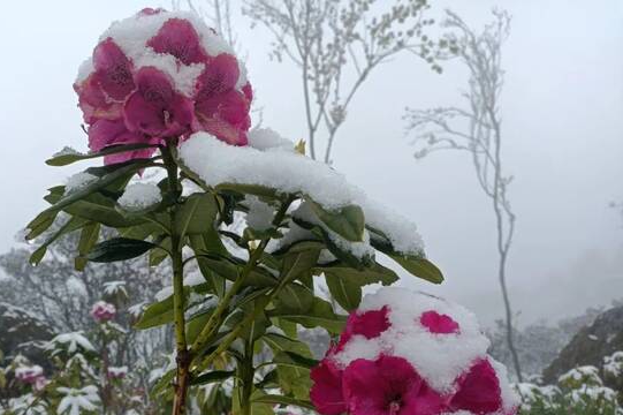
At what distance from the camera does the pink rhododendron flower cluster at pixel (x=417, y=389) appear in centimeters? 54.0 centimeters
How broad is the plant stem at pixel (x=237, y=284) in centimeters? 0.7 centimeters
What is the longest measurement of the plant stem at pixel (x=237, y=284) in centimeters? 14.6 centimeters
